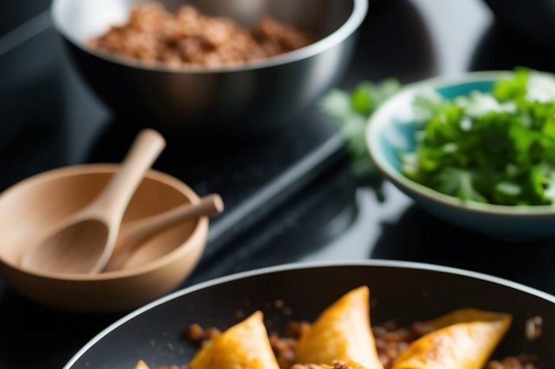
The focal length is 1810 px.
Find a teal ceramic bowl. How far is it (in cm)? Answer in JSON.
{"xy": [489, 215], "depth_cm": 97.8}
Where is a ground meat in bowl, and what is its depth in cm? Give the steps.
Pixel: (195, 38)
Edge pixels: (95, 37), (310, 41)
Span in the image = sqrt((310 - 95)**2 + (41 - 37)**2) = 215 px
Actual span ~ 13.0 cm
Distance from the camera = focal length * actual span / span in the image = 1810 * 13.0 / 215 = 109.4 cm
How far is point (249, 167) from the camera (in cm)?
109.1
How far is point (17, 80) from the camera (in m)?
1.182
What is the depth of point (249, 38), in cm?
112.6
